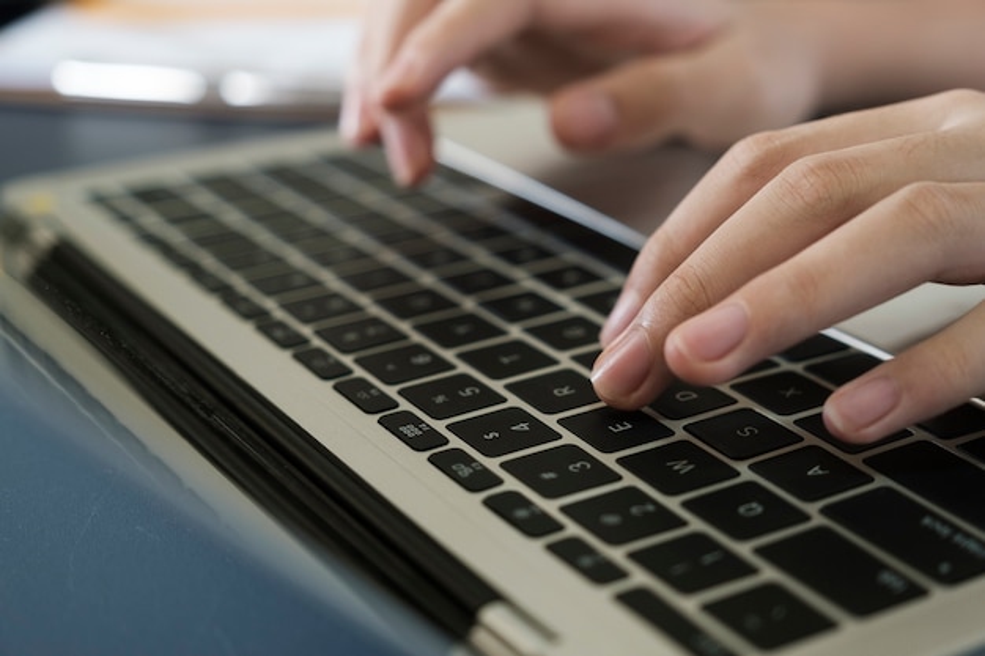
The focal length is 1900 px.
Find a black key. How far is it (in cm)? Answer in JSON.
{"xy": [841, 571], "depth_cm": 33.1}
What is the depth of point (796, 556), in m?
0.336
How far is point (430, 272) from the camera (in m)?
0.485
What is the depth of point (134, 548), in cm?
35.9
